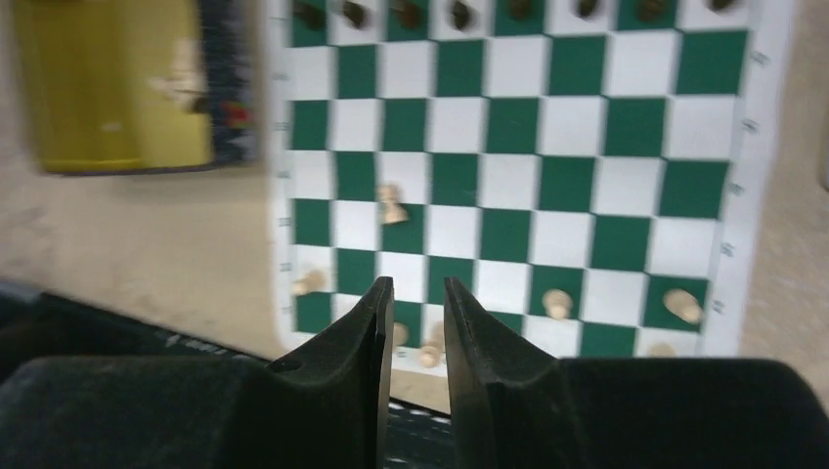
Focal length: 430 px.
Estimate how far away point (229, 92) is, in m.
0.29
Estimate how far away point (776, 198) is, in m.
0.25
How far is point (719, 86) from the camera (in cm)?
24.5
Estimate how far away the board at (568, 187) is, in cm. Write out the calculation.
Physical span ≈ 33.2 cm
Opposite edges: (271, 187), (763, 187)
Span in pixels = 763 - 271 = 492 px
Depth = focal length * physical span / span in pixels = 430 * 33.2 / 492 = 29.0 cm
